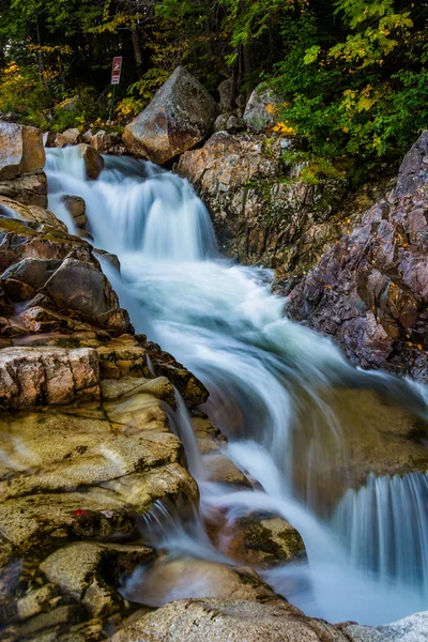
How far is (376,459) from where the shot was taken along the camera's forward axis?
4.68 meters

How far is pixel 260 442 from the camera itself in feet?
16.6

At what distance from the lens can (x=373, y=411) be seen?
5.58 meters

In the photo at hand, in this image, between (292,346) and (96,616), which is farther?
(292,346)

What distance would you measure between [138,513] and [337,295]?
5614 mm

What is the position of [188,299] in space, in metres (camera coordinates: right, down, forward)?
(-0.54, -0.47, 9.03)

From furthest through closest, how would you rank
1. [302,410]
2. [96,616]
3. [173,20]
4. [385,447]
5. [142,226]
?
[173,20]
[142,226]
[302,410]
[385,447]
[96,616]

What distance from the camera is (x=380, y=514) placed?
14.0ft

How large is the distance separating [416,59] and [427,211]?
13.4 feet

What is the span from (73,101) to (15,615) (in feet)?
58.0

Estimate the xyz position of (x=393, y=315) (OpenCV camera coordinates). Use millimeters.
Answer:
(2684, -88, 6273)

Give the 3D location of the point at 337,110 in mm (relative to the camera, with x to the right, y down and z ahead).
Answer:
(2616, -4450, 8867)

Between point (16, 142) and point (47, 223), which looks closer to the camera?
point (47, 223)

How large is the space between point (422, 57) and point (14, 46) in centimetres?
1615

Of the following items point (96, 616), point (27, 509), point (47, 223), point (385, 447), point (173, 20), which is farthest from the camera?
point (173, 20)

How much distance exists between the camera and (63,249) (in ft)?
19.7

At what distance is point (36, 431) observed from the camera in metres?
3.14

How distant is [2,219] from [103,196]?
531 cm

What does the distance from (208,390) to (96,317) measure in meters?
1.75

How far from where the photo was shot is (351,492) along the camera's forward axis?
4.41 meters

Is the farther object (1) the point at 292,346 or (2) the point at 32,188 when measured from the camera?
(2) the point at 32,188

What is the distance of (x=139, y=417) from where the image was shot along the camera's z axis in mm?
3504

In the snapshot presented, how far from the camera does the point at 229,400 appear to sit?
5637 mm
